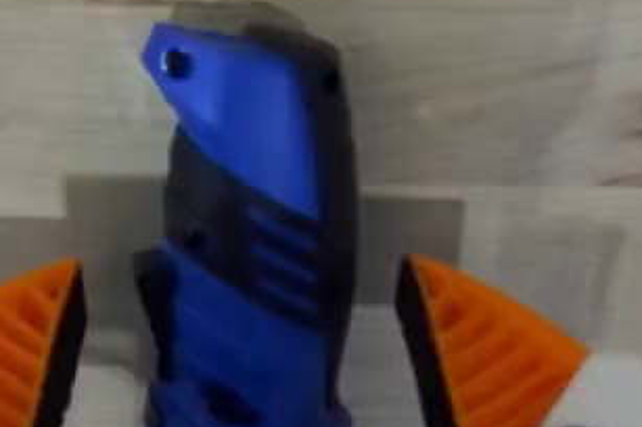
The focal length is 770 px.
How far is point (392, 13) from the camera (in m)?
0.187
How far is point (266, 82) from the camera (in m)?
0.158
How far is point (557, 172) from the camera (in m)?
0.204
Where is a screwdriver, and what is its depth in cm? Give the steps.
Location: (245, 262)
Edges: (149, 322), (348, 328)
Size in pixels = sqrt((348 - 149)^2 + (328 - 322)^2) = 199 px
Physical size ≈ 4.9 cm
Distance from the camera = focal length * physical size / size in pixels = 770 * 4.9 / 199 = 19.0 cm
